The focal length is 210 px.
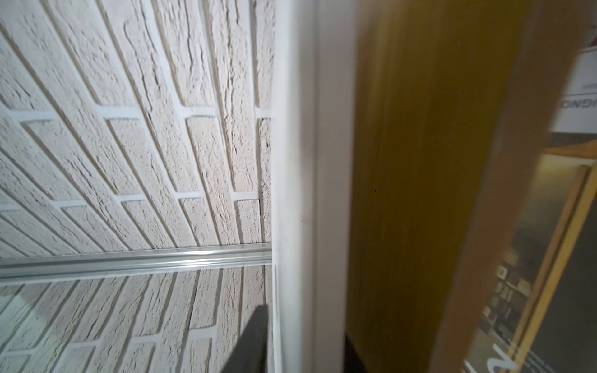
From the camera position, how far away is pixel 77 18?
0.672 feet

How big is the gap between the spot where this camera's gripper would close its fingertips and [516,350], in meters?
0.184

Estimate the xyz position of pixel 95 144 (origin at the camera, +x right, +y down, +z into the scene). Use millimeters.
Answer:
(-272, -62, 286)

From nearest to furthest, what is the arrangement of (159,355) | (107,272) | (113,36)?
(113,36) → (159,355) → (107,272)

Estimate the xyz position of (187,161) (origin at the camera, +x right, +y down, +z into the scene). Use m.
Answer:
(-0.164, -0.045, 0.323)

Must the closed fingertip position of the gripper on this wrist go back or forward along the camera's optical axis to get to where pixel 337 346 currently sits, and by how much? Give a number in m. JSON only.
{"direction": "back", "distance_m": 0.045}

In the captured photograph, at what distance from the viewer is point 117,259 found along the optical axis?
0.431m

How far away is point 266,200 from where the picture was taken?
1.309ft

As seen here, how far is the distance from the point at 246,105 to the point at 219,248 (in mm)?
303

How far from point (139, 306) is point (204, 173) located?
28.1 cm

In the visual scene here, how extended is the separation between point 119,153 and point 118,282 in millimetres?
282

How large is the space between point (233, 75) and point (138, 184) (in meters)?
0.230

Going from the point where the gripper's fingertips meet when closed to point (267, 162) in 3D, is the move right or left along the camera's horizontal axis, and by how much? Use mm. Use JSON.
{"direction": "left", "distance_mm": 44}

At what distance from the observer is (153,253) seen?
441mm

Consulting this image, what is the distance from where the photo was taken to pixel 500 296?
0.162 meters

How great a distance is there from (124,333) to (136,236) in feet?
0.518

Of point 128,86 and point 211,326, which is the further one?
point 211,326

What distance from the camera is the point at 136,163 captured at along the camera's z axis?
0.311 meters

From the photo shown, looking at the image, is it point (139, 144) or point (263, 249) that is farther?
point (263, 249)

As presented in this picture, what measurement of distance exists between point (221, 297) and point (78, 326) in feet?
0.798

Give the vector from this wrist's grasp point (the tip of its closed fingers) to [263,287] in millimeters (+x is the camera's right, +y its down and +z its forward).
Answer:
(-63, 135, 340)

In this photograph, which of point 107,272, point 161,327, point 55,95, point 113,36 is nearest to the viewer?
point 113,36

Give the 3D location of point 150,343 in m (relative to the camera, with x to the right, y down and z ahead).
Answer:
(-0.246, 0.241, 0.357)

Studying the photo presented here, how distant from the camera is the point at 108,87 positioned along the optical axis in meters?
0.245

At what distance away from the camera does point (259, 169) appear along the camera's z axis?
35.4 cm

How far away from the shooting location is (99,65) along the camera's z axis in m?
0.231

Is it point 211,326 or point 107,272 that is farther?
point 107,272
